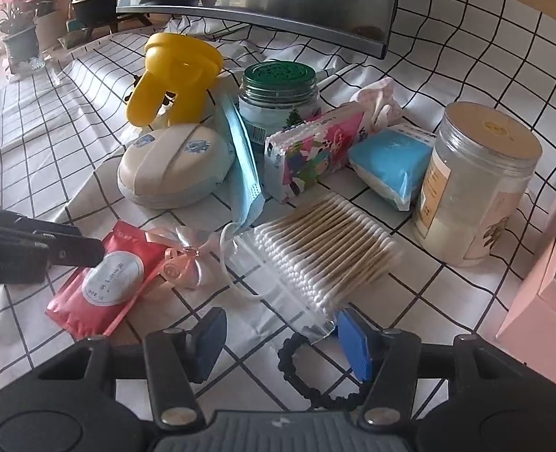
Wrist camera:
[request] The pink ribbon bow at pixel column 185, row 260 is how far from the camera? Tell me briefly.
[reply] Somewhere near 231 millimeters.
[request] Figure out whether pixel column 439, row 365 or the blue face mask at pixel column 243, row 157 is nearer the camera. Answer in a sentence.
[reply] It's pixel column 439, row 365.
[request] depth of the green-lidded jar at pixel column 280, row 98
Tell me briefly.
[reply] Roughly 274 millimeters.
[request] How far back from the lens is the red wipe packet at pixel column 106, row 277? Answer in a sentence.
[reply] The depth is 202 millimeters.
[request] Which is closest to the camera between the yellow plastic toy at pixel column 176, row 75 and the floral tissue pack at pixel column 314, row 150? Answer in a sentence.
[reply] I'd say the floral tissue pack.
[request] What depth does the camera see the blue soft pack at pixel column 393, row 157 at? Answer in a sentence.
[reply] That's 260 millimeters.
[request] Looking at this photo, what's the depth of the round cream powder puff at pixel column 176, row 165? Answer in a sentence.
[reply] The camera is 260 millimeters from the round cream powder puff at pixel column 176, row 165.
